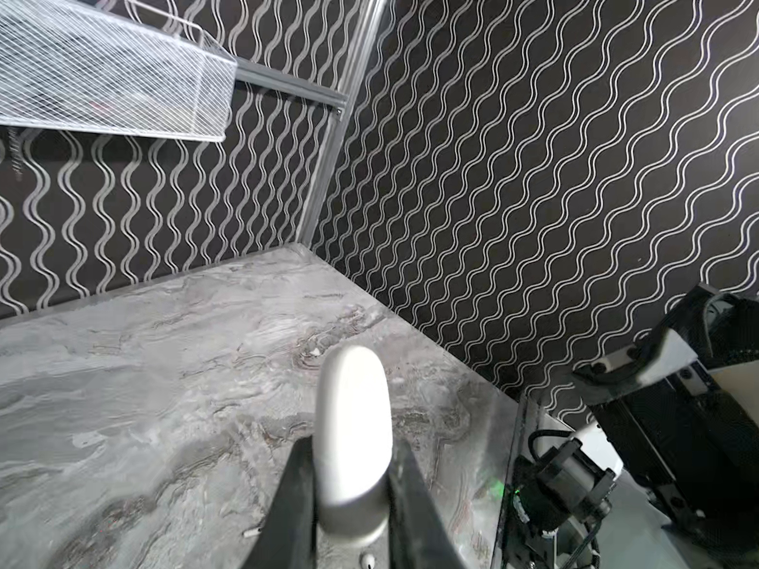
### Considering only the image's vertical axis, to reach the round white charging case at (354, 403), which way does the white earbud need to move?
up

### Is the round white charging case at (354, 403) narrow enough for gripper fingers that max out at 4 centimetres? Reply YES or NO.
YES

### If the white earbud stays put, does the round white charging case at (354, 403) need a nudge closer to the camera or farther from the camera to meet it?
farther

